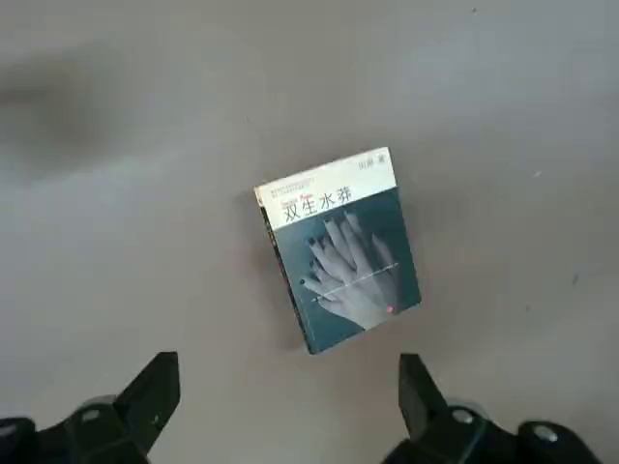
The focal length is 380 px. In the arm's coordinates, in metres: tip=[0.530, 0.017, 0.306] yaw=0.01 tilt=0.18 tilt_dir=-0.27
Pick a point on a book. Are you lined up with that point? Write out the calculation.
Book: at (334, 221)
Where the gripper would land: (264, 235)
Gap right in the picture ≈ 0.080 m
Gap up in the picture ≈ 0.017 m
Picture right, in the arm's axes = (cos(yaw), sin(yaw)) = (cos(0.01), sin(0.01)) = (1.000, 0.010)
Picture up, in the arm's axes = (-sin(yaw), cos(yaw)) = (-0.010, 1.000)
Move = gap right · picture right + gap up · picture up = 0.080 · (1.000, 0.010) + 0.017 · (-0.010, 1.000) = (0.080, 0.018) m
New position = tip + move = (0.530, 0.017) + (0.080, 0.018) = (0.610, 0.035) m
Distance to move = √(0.080² + 0.018²) = 0.082 m
Lined up (within 0.02 m)? 0.082 ≥ 0.02, so no
